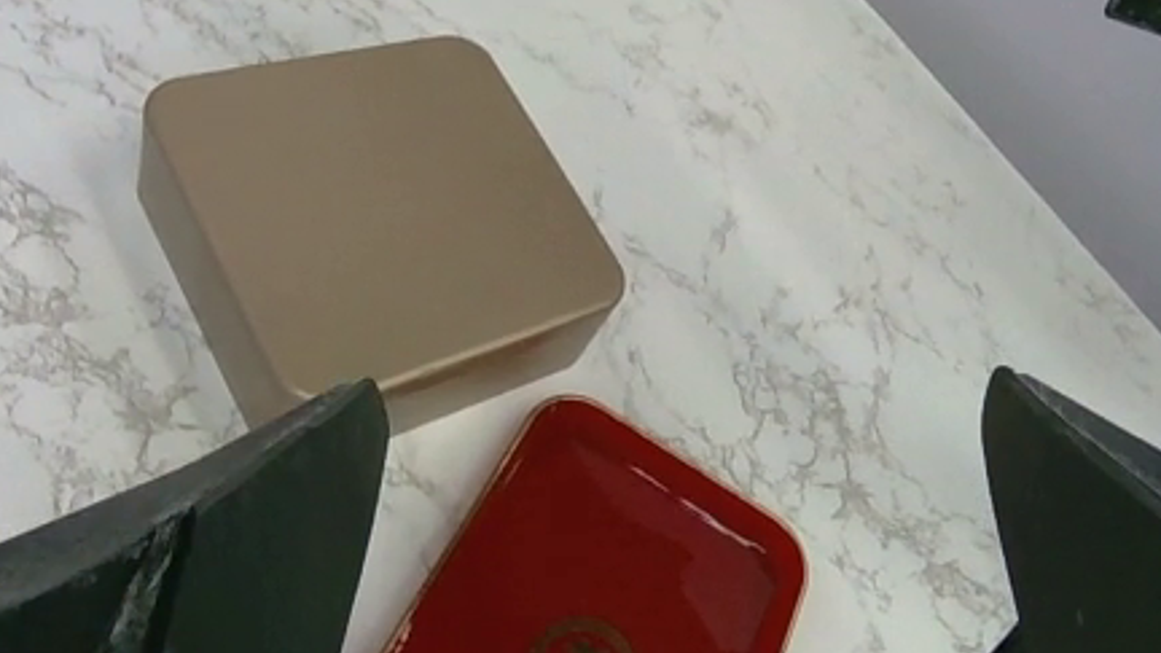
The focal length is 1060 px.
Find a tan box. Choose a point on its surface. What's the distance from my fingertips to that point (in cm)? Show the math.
Where the fingertips would meet: pixel (678, 402), depth ≈ 14.9 cm
Tan box: pixel (366, 213), depth ≈ 49.0 cm
Forward = object depth − fingertip depth = 49.0 − 14.9 = 34.1 cm
Right of the fingertips ≈ -14.9 cm
Down from the fingertips ≈ -4.5 cm
Total distance = √(forward² + right² + down²) = √(34.1² + (-14.9)² + (-4.5)²) = 37.5 cm
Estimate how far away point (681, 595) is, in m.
0.528
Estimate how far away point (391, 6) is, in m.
0.669
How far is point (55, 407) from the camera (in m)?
0.451
